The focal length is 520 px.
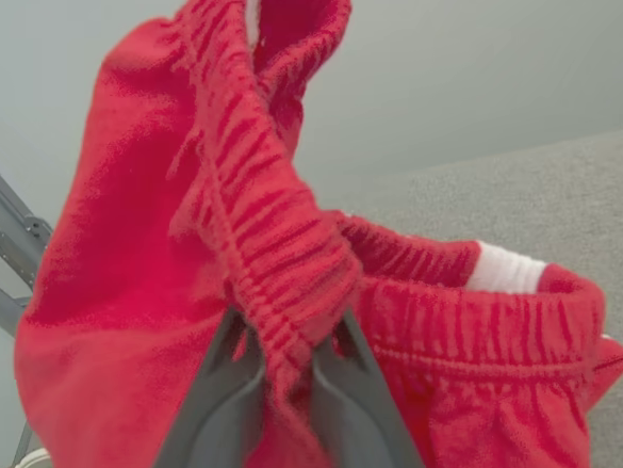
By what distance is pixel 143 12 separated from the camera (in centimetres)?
51.2

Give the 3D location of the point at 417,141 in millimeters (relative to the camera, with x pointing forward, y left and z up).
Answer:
(629, -124, 108)

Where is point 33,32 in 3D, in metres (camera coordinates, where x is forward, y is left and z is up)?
(0.516, 0.282, 0.206)

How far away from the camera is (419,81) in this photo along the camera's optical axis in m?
0.581

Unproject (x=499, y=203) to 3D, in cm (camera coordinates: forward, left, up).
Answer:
(30.4, -10.6, 1.7)

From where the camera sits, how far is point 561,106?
0.603 metres

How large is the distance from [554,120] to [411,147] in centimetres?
15.9

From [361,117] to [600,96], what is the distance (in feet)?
0.851

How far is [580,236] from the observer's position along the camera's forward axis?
27.1 cm

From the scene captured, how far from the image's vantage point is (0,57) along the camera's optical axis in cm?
52.9

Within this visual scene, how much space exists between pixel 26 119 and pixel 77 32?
0.129 meters

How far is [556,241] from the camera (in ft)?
0.895

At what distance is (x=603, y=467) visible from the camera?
0.189 m

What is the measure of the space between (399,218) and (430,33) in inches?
12.07

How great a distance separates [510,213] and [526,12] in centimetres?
33.3

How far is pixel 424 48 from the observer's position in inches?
21.94

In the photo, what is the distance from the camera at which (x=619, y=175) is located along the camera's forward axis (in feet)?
0.970
